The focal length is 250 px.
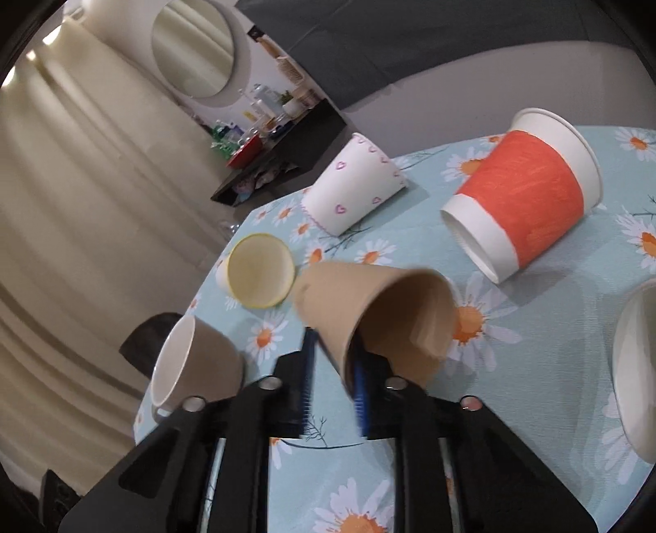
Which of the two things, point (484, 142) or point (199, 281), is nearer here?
point (484, 142)

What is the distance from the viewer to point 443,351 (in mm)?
118

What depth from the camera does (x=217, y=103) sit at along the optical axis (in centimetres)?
92.3

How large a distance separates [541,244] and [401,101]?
0.776 metres

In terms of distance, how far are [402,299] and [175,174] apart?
1.252 m

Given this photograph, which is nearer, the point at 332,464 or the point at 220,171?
the point at 332,464

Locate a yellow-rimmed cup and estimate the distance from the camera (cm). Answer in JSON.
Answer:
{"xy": [258, 277], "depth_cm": 24.7}

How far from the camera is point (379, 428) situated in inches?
2.57

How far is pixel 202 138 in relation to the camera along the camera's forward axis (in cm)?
104.8

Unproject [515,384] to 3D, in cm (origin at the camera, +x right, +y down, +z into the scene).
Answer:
(9.0, 5.3, 8.7)

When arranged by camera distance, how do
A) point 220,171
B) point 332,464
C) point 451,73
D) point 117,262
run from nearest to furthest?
point 332,464, point 451,73, point 117,262, point 220,171

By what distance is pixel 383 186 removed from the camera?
211mm

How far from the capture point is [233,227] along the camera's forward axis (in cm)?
119.3

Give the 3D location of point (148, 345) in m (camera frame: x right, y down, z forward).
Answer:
(-0.527, 0.212, 0.584)

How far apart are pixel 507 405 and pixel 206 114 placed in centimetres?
146.6

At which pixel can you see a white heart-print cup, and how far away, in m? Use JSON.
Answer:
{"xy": [353, 185], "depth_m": 0.210}

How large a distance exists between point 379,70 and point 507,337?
808 mm

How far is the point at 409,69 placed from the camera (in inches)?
20.78

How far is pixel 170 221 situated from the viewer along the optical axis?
100.8 centimetres

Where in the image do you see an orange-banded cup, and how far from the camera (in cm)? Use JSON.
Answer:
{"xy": [525, 193], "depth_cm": 8.5}

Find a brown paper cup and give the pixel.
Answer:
(369, 312)
